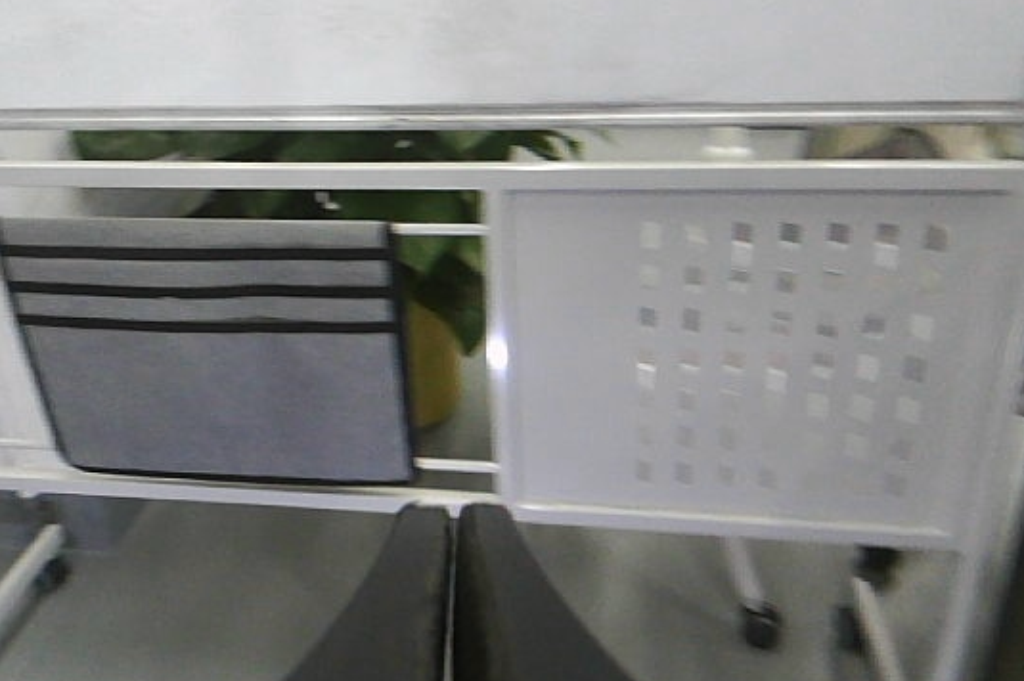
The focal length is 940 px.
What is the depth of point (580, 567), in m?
1.516
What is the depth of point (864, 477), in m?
0.903
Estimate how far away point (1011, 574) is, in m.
0.958
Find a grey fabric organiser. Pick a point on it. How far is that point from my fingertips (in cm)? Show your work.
Where the fingertips would meet: at (451, 571), depth ≈ 12.0 cm
Grey fabric organiser: at (211, 349), depth ≈ 94.8 cm
Ahead = object depth - fingertip depth = 94.8 - 12.0 = 82.8 cm
Right of the fingertips ≈ -23.9 cm
Down from the fingertips ≈ -1.6 cm
Distance = sqrt(ahead^2 + right^2 + down^2) = sqrt(82.8^2 + (-23.9)^2 + (-1.6)^2) = 86.2 cm
